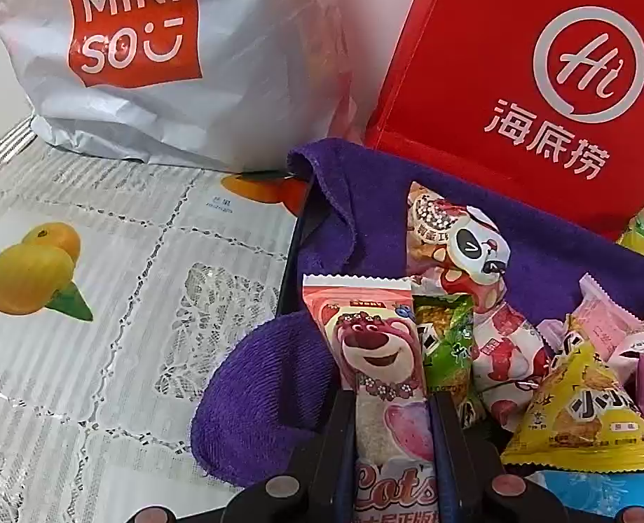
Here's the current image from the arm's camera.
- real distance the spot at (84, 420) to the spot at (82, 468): 0.021 m
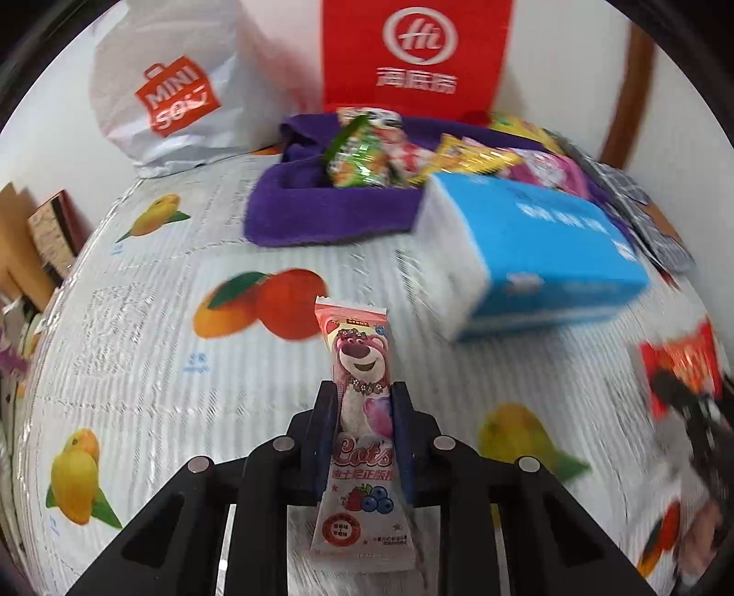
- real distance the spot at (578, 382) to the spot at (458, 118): 0.339 m
